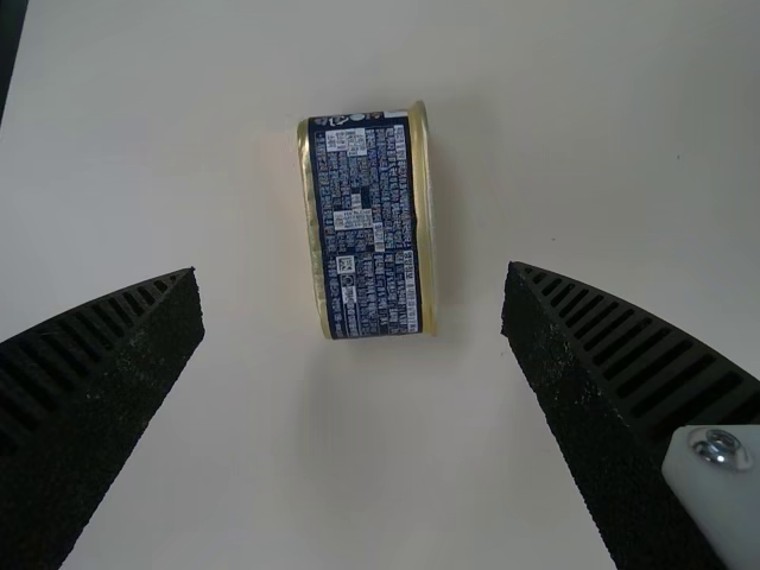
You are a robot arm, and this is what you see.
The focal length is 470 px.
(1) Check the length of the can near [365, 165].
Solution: Roughly 3.6 inches
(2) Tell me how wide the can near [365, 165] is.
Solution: Roughly 2.0 inches
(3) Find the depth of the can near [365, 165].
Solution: Roughly 7.2 inches
